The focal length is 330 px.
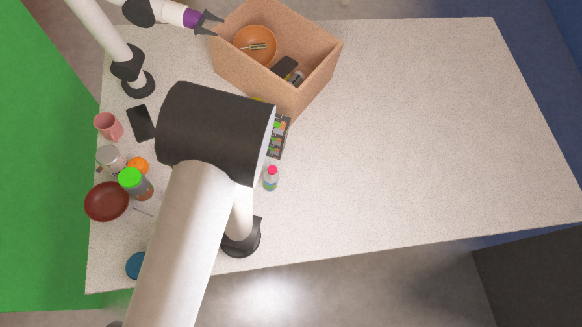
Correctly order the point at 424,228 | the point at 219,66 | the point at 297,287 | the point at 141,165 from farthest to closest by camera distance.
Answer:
the point at 297,287, the point at 219,66, the point at 424,228, the point at 141,165

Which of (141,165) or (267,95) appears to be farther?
(267,95)

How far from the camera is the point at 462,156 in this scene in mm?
1340

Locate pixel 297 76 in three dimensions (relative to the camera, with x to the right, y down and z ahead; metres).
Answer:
(0.025, -0.347, 1.297)

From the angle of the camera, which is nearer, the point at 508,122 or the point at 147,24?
the point at 147,24

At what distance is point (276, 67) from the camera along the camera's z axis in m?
1.32

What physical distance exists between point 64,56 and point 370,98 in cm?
214.3

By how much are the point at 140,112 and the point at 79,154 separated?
610 mm

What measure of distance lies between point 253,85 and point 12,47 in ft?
2.85

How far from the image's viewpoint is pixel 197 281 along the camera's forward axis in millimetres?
384

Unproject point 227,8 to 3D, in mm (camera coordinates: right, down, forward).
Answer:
(-512, -1245, 2609)

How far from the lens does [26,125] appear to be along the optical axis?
1.22 m

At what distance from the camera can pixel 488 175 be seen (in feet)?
4.33

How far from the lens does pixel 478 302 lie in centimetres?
192.2

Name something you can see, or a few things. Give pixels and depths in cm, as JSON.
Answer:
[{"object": "bowl", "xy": [256, 37], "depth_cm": 131.1}, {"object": "phone", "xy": [284, 67], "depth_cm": 133.3}, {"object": "can", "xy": [111, 159], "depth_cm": 105.0}, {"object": "jar", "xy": [136, 183], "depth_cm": 99.0}]

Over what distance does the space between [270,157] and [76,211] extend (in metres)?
1.00

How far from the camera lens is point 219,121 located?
35.6 centimetres

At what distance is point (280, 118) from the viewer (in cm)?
108.0
